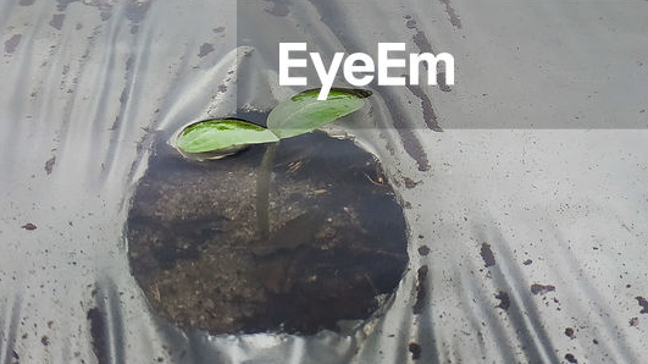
depth at the thin stem (inches) = 13.1
the seedling leaf at x=220, y=137 depth (from camera) (inches) = 13.3
line length the small plant sprout in distance at x=266, y=134 to the thin stem at x=265, y=191 (inches) = 0.7
the seedling leaf at x=220, y=137–the spot at x=333, y=304 distance (inches) = 2.4
distance camera to the spot at x=333, y=304 (inches) = 12.3
distance camera to the small plant sprout in distance (inches) = 12.9
the spot at x=332, y=292 distance from lens (inches) = 12.4
camera-to-spot at x=81, y=225 distance (inches) = 13.0
